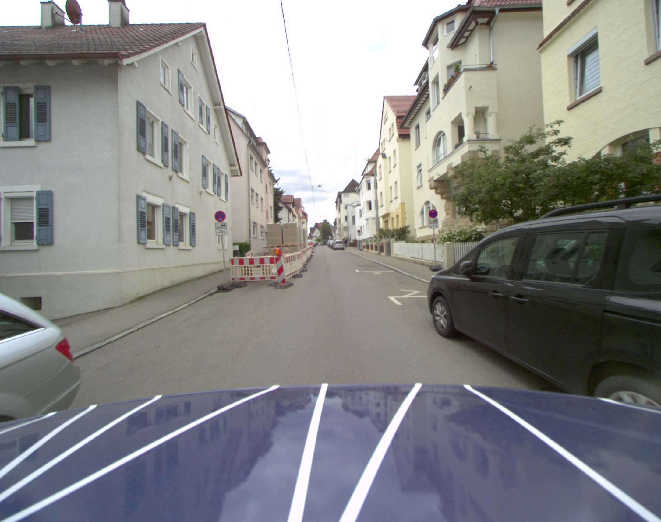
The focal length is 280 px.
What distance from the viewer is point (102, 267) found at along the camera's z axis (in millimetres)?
7618

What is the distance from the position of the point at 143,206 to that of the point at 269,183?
2292 centimetres

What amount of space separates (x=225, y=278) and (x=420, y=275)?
30.2 ft

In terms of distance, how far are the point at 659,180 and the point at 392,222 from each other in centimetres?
2502

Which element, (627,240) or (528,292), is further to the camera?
(528,292)

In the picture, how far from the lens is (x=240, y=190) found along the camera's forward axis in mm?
21616

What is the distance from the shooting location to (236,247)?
19.1 metres

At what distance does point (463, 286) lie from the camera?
376 cm

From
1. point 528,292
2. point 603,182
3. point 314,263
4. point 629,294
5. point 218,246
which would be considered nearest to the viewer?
point 629,294

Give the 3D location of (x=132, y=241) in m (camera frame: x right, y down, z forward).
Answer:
(-5.99, -0.58, 8.26)

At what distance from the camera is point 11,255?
7.50 metres

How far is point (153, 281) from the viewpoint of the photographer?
9123 mm

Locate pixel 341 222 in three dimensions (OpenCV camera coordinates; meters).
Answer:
(3.16, -11.05, 78.60)

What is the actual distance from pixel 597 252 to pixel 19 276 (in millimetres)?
11996

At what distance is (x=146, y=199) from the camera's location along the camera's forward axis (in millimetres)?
8965

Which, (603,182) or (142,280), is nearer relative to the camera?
(603,182)

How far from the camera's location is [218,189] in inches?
596

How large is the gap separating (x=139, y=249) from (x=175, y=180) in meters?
3.54

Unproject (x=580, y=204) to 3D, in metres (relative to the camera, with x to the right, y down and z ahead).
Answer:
(5.10, -1.16, 5.71)

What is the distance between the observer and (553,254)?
8.76ft

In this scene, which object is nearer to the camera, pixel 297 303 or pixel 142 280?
pixel 297 303

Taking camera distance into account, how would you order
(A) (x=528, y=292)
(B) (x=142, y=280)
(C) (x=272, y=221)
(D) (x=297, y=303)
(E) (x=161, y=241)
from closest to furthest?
(A) (x=528, y=292), (D) (x=297, y=303), (B) (x=142, y=280), (E) (x=161, y=241), (C) (x=272, y=221)

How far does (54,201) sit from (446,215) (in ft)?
58.2
